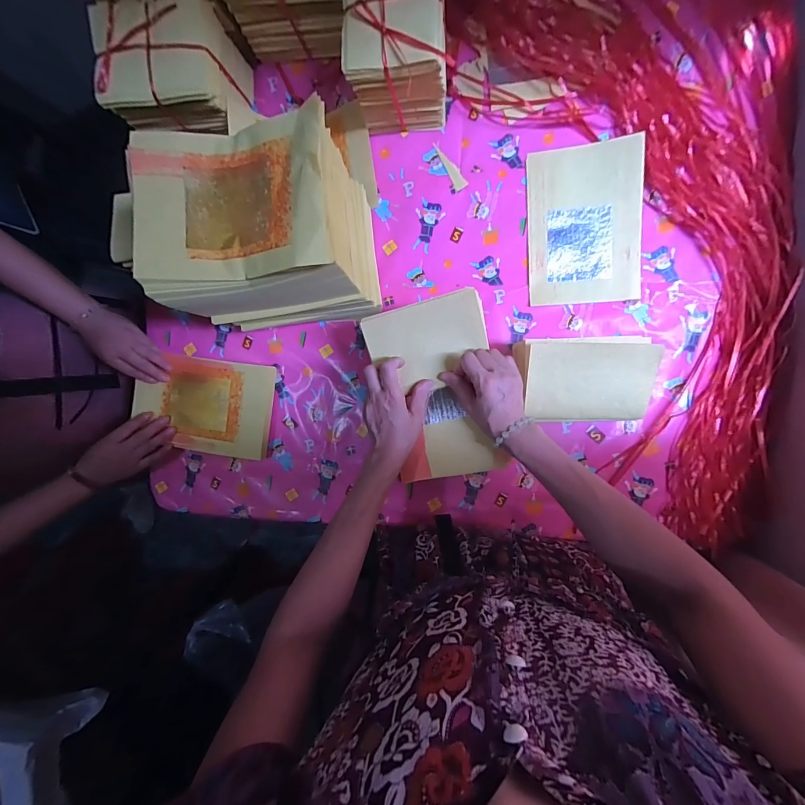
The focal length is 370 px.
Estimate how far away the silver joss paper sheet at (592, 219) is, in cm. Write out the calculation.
Endpoints: (586, 144), (585, 303)
Actual size ≈ 23.6 cm
Apparent size = sqrt((586 - 585)^2 + (303 - 144)^2) = 159 px
Distance = focal length * actual size / apparent size = 370 * 23.6 / 159 = 54.9 cm
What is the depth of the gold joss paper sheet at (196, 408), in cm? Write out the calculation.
Endpoints: (133, 397), (272, 414)
Actual size ≈ 23.7 cm
Apparent size = sqrt((272 - 133)^2 + (414 - 397)^2) = 140 px
Distance = focal length * actual size / apparent size = 370 * 23.7 / 140 = 62.6 cm
